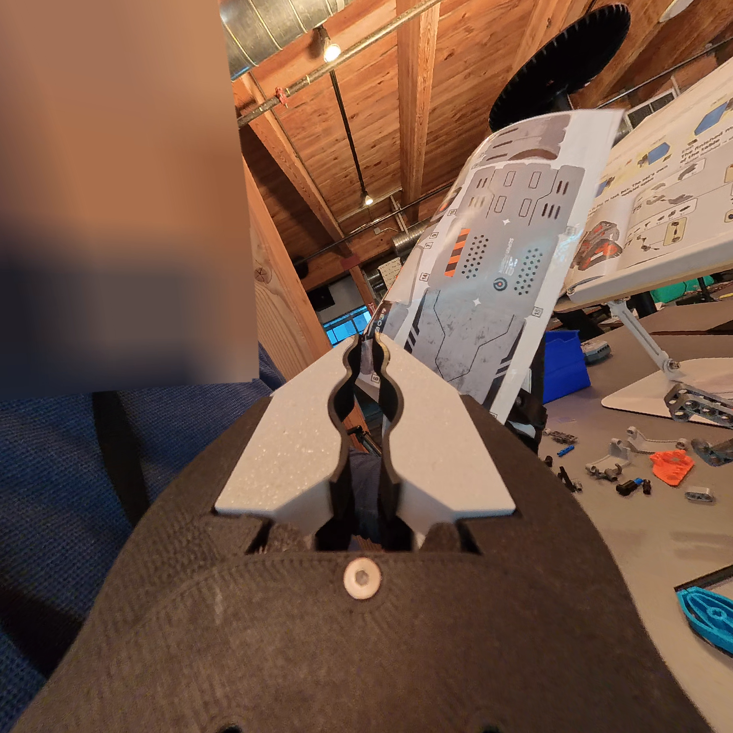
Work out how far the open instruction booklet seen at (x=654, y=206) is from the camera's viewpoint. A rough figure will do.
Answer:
about 368 mm
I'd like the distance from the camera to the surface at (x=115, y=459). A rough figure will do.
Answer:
about 177 mm
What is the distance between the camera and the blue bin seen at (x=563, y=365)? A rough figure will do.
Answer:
about 539 mm
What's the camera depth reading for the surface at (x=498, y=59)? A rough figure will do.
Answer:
about 3030 mm
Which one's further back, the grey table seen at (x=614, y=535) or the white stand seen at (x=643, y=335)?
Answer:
the white stand
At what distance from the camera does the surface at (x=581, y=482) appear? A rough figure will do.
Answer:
about 324 mm
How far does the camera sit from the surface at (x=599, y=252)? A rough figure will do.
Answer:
about 407 mm
